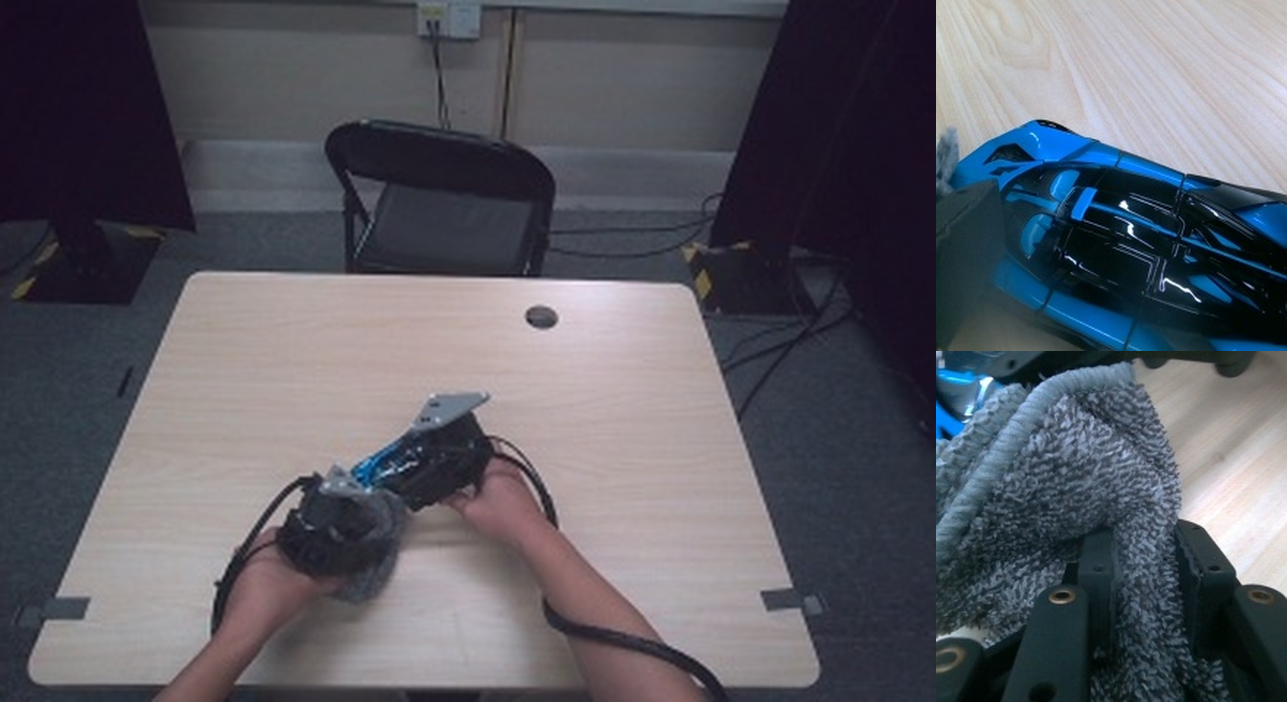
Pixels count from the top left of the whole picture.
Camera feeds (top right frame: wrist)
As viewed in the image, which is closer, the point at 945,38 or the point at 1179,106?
the point at 1179,106

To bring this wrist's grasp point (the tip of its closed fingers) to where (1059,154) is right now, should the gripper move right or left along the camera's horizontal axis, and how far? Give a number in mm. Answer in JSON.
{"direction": "left", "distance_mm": 30}

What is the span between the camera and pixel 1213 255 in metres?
0.089

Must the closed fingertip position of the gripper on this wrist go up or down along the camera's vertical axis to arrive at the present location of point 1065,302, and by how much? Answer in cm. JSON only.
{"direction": "down", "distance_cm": 2.8}

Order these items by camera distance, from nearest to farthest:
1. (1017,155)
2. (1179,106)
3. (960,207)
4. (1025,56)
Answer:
(960,207) → (1017,155) → (1179,106) → (1025,56)

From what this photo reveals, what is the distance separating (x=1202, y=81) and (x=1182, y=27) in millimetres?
56

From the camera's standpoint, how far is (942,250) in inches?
2.45

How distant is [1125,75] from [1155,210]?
10.9 centimetres

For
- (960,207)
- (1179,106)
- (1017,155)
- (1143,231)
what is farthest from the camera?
(1179,106)

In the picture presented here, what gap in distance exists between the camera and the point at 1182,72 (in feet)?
0.606

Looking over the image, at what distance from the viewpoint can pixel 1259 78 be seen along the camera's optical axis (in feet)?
0.593

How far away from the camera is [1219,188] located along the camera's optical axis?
0.108 meters

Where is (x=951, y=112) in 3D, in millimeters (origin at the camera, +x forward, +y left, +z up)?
(168, 84, 34)

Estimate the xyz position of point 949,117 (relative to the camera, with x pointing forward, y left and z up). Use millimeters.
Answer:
(166, 84, 30)

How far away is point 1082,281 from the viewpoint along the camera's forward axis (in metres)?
0.091

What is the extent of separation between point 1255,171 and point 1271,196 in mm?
43

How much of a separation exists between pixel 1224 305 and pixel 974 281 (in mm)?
63

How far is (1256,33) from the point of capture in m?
0.207

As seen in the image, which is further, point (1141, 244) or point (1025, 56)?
point (1025, 56)

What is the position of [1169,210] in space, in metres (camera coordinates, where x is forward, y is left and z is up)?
(0.099, -0.018, -0.011)

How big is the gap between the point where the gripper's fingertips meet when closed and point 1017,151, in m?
0.051

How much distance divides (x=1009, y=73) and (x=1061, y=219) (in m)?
0.123

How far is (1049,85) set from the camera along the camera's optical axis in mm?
179

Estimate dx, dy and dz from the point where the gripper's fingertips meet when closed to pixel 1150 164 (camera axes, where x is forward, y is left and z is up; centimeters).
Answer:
(0.4, -0.3, 1.3)

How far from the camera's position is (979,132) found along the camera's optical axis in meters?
0.159

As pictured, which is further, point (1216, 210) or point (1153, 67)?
point (1153, 67)

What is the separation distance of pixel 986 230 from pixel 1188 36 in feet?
0.603
